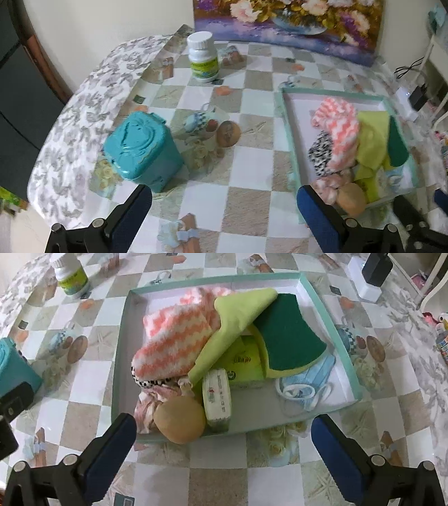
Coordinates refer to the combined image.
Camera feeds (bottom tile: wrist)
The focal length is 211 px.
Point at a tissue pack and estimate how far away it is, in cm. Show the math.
Location: (217, 400)
Edges: (202, 402), (231, 399)
Apparent size = √((231 - 202)² + (402 - 399)²) = 29 px
Real size ≈ 2.4 cm
Depth = focal length · real size / apparent size = 211 · 2.4 / 29 = 17.5 cm
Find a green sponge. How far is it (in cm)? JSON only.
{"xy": [290, 334], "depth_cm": 22.8}
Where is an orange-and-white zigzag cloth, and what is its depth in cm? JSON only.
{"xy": [174, 347], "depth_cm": 20.9}
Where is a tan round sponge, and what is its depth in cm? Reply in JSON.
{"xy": [181, 419], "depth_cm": 19.0}
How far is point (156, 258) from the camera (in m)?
0.400
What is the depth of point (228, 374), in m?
0.233
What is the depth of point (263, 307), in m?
0.225
